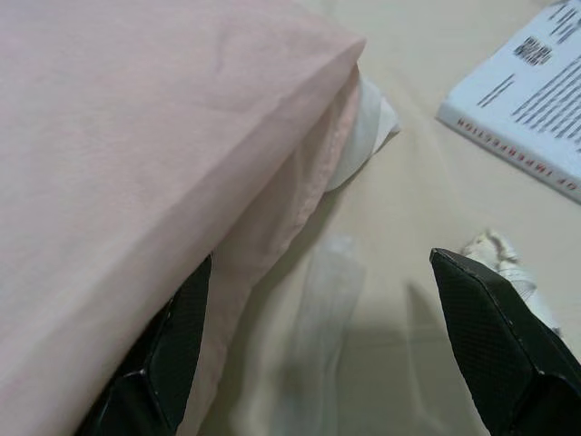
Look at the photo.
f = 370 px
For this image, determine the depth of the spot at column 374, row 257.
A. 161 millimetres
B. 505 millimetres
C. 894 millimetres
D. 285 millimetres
A
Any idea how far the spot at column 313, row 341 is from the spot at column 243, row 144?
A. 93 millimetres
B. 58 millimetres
A
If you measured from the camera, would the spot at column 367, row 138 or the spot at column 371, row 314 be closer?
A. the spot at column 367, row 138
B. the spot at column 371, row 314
B
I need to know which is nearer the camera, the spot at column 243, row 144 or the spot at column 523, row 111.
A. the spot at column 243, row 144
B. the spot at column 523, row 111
A
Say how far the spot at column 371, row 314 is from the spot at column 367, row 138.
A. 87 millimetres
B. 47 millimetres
A
